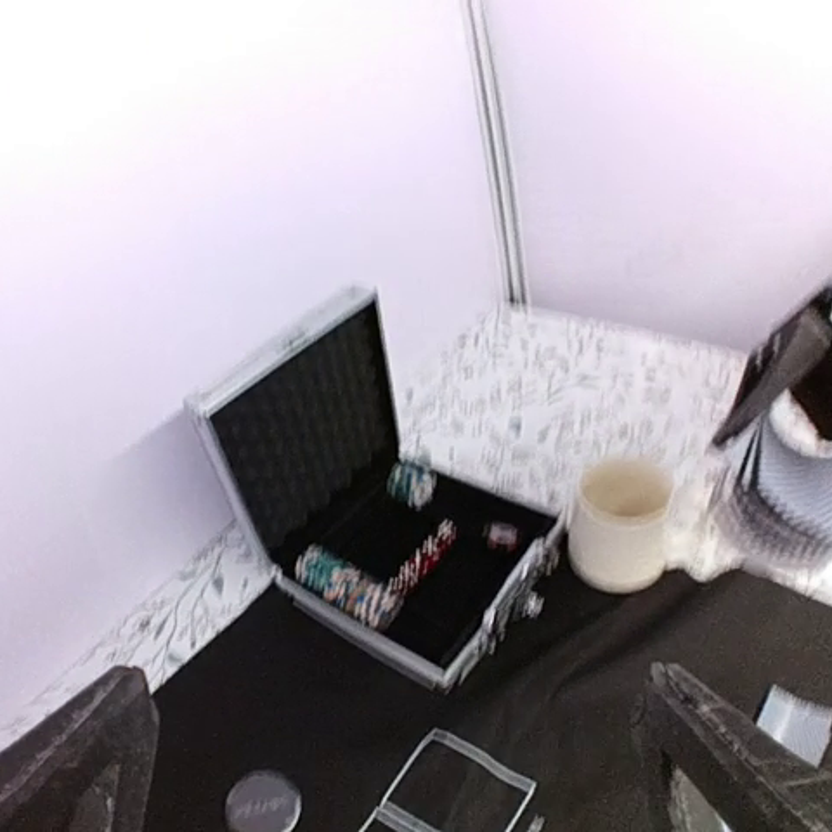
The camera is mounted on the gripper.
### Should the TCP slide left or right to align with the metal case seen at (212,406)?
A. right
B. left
B

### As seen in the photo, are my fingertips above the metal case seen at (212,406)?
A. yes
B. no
B

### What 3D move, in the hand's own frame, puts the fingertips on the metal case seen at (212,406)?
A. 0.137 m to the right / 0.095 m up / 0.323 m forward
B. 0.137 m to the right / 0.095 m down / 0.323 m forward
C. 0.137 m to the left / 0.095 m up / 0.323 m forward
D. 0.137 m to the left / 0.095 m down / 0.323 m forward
D

